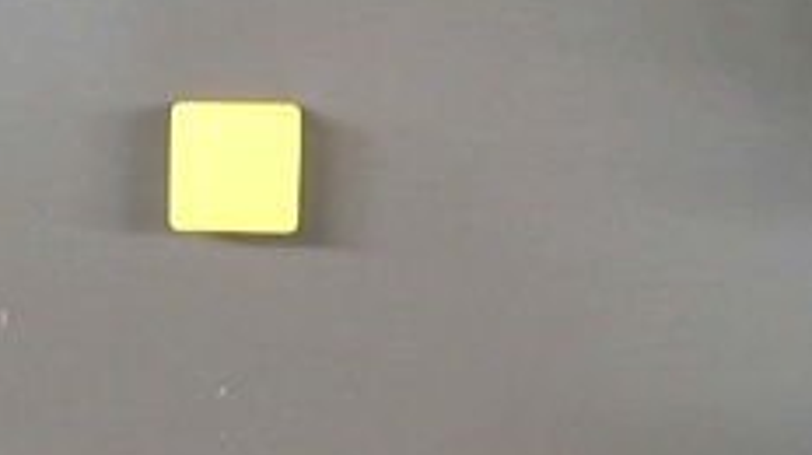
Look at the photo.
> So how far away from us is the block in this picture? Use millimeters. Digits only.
519
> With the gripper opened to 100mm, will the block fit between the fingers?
Yes
